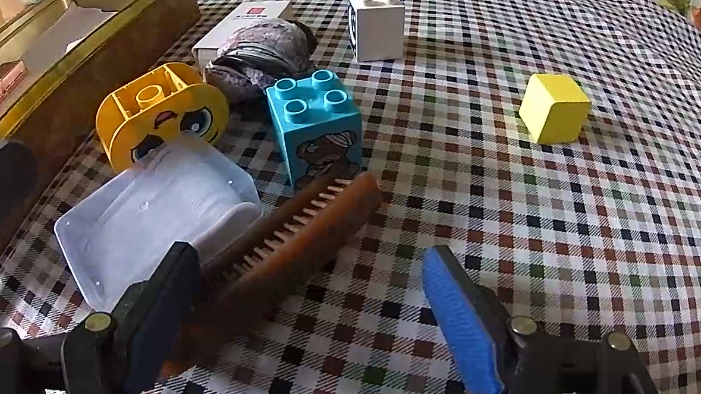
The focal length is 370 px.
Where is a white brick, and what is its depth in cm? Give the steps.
Pixel: (377, 23)
Endpoints: (348, 26), (405, 22)
Span in the image = sqrt((405 - 348)^2 + (26 - 22)^2) = 57 px
True span: about 3.5 cm
Depth = focal length * true span / span in the image = 370 * 3.5 / 57 = 22.7 cm
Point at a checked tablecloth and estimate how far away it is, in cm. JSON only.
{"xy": [543, 249], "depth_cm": 12.4}
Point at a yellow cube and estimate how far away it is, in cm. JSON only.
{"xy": [555, 107], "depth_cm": 14.8}
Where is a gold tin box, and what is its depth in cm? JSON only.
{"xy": [127, 29], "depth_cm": 21.9}
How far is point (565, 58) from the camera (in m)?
0.220
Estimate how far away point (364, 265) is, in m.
0.131
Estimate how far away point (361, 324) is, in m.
0.114
